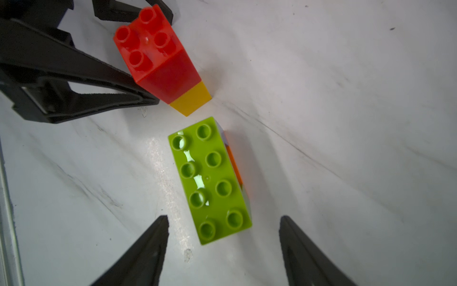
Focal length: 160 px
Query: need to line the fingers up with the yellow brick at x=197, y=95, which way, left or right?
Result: I'm going with left.
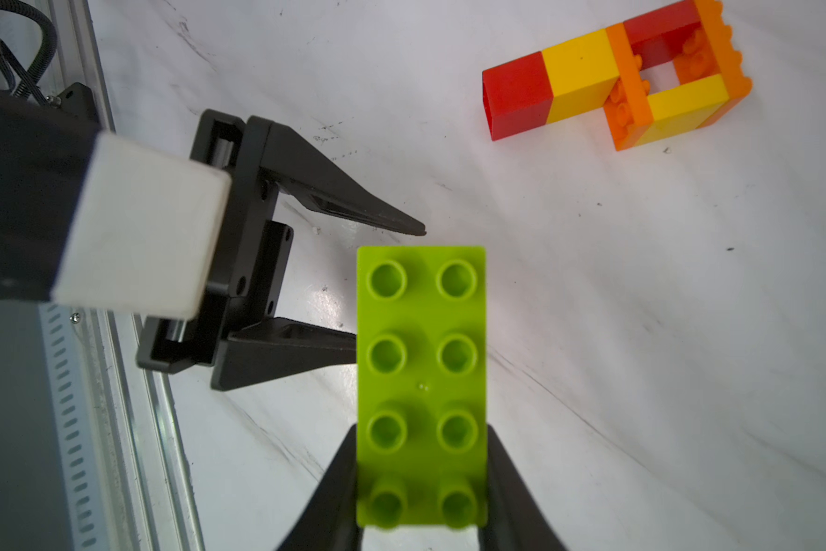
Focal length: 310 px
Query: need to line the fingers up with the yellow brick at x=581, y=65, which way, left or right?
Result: I'm going with right.
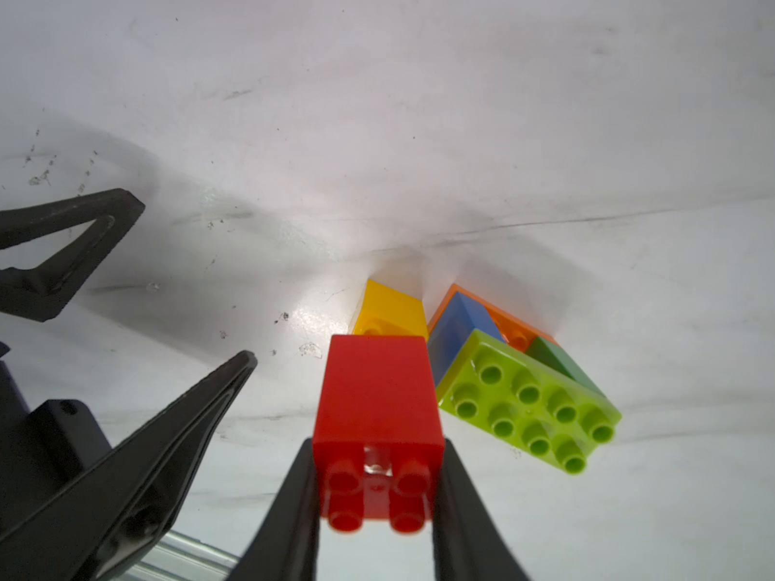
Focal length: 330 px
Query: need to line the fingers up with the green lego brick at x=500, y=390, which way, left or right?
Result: I'm going with right.
